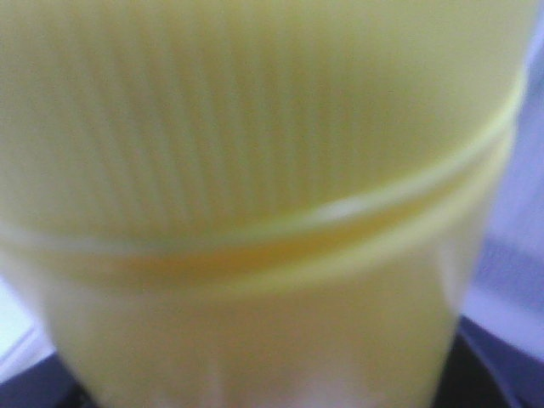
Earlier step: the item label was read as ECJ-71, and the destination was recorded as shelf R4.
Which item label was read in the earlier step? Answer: ECJ-71
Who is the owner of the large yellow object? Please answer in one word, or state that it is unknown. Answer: Unknown
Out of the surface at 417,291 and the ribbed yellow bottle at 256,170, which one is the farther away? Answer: It would be the surface at 417,291.
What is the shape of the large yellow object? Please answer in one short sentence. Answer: It is rounded, like a cylinder that narrows slightly towards the bottom.
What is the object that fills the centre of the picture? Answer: A ribbed plastic-looking cap or container
